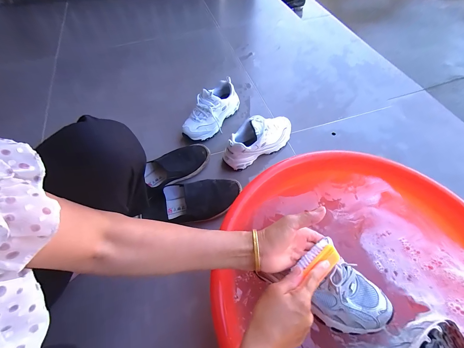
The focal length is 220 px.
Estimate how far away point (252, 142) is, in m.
0.646
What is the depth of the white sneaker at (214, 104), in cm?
74.8
